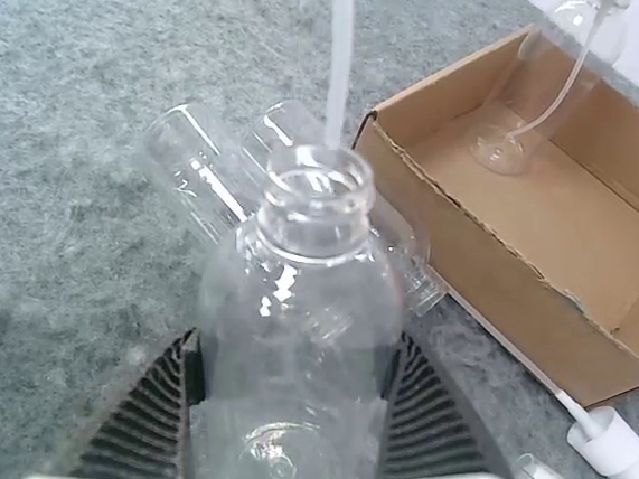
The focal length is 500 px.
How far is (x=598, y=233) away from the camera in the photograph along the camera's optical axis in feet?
0.963

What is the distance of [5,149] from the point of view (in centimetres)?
23.1

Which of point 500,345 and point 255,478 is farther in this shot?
point 500,345

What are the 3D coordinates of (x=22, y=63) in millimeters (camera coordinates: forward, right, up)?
(260, -154, 91)

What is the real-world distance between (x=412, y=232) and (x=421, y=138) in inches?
3.08

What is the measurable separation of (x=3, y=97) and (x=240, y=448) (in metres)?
0.216

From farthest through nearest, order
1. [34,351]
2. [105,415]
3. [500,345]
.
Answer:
[500,345]
[34,351]
[105,415]

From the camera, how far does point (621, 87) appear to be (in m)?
0.394

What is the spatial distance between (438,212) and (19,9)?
0.255 meters

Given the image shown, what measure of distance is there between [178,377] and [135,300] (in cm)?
11.3

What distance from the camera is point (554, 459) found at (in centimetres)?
21.8

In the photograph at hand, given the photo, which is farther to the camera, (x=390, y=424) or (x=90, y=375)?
(x=90, y=375)

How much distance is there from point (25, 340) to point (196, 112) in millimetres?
140

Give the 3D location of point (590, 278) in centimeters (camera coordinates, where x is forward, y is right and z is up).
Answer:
(27.4, 14.6, -2.1)

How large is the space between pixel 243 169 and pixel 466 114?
15.2cm

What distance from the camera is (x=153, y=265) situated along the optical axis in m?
0.219

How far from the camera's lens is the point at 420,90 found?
24.7 centimetres

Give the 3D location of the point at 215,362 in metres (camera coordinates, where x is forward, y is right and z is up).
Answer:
(0.120, -0.025, -0.029)

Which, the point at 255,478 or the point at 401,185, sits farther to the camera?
the point at 401,185

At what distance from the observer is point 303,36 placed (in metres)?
0.326

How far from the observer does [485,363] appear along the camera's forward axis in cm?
23.4

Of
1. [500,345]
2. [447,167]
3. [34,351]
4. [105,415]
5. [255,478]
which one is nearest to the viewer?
[105,415]

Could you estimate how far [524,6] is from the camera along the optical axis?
0.422 metres
